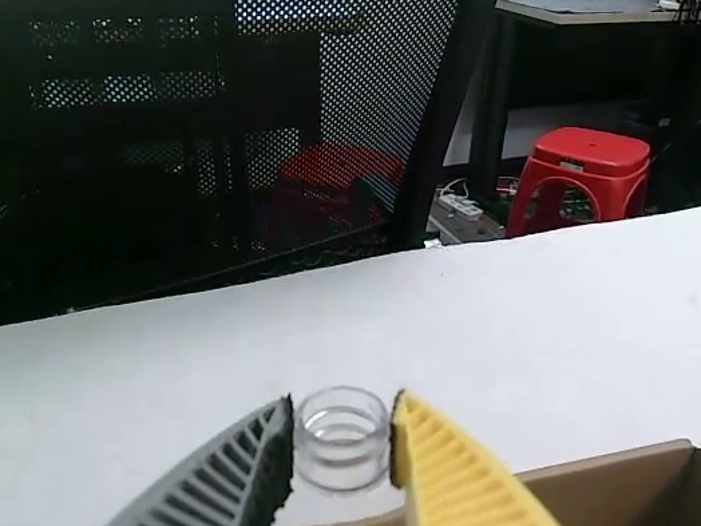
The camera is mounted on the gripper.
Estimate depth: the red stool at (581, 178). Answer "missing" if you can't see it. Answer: 155.2 centimetres
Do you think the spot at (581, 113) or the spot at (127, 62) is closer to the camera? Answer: The spot at (127, 62)
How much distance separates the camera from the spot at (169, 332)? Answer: 34.1 centimetres
